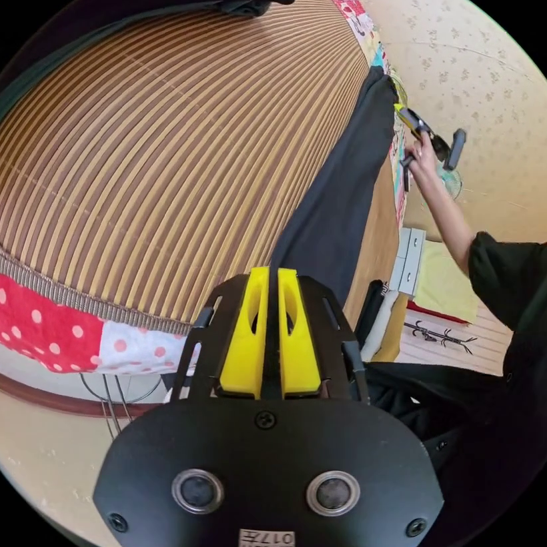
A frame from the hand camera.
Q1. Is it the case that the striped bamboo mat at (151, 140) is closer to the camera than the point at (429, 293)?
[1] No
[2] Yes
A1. 2

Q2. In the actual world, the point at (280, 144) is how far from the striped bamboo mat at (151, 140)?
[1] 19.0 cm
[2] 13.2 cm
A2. 1

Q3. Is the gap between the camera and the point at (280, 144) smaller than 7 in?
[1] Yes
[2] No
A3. 2

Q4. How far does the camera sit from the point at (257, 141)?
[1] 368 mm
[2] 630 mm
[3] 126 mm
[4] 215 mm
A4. 4

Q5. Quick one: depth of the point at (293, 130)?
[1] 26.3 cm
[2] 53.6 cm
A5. 1

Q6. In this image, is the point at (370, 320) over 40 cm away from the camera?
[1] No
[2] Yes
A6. 2

